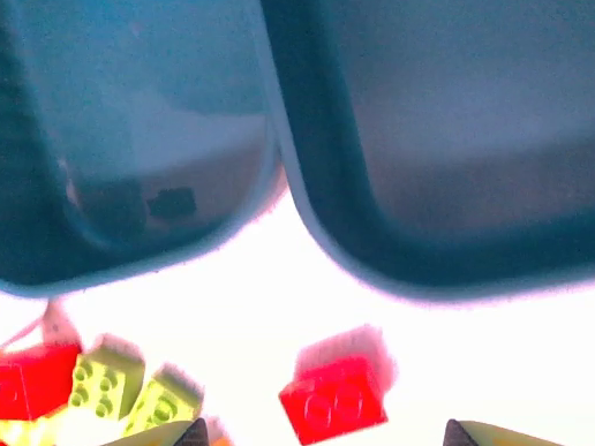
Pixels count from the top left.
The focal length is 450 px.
Prompt: To keep a napkin apart from the four-stud yellow brick at (107, 377), which side of the photo, right or left, should it be placed on? Format: JSON
Response: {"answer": "right"}

Prompt: Tapping the four-stud yellow brick at (107, 377) on its left side as the camera sees it: will that move the four-stud yellow brick at (107, 377) away from the red lego at (333, 400)? Format: JSON
Response: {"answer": "no"}

Prompt: Which half, bottom or top, does the dark teal tray at (482, 144) occupy after the frame is given a three-quarter turn anticlockwise? Format: JSON
Response: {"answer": "bottom"}

